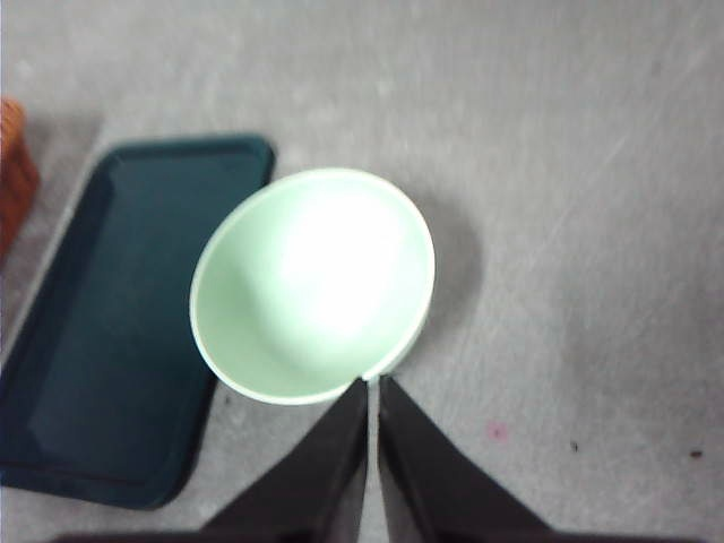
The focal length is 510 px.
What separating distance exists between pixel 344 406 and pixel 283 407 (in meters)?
0.207

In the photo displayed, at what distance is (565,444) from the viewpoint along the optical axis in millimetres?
254

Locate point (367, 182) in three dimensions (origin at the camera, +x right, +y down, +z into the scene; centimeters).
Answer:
(-0.3, -5.0, 29.0)

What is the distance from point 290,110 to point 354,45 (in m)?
0.078

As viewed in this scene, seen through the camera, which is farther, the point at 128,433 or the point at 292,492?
the point at 128,433

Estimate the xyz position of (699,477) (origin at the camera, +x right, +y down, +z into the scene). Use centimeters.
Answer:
(14.9, 9.5, 23.3)

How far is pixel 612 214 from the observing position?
0.986ft

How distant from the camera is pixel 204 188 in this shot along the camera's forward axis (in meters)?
0.388

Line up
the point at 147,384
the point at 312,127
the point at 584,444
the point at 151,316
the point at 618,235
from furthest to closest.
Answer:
the point at 312,127, the point at 151,316, the point at 147,384, the point at 618,235, the point at 584,444

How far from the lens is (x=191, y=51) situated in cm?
47.5

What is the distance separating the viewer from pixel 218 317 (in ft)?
0.952

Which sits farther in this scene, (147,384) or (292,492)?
(147,384)

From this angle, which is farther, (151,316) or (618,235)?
(151,316)

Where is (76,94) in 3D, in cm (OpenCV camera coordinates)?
(-28.2, -16.8, 49.1)

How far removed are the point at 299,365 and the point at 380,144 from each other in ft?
0.553

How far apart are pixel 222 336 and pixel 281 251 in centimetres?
7.3

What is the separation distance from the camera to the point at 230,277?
12.06 inches

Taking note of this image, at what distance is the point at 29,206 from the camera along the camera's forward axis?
43.0cm

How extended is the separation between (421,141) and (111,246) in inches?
9.52

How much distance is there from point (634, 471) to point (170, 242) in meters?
0.320

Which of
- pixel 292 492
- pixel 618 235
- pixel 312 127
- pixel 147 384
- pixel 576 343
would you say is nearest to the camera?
pixel 292 492

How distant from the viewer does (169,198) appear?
0.392 m

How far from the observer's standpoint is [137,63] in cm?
48.8
